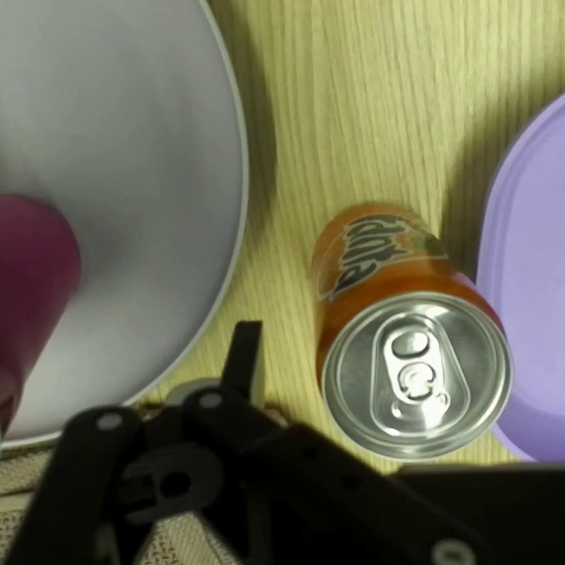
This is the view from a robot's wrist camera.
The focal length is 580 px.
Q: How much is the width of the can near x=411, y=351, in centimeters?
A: about 4.9cm
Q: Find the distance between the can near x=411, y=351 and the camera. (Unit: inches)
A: about 6.2in
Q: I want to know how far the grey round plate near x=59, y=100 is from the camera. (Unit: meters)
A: about 0.228m
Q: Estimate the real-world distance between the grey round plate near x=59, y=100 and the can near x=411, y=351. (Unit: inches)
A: about 6.8in
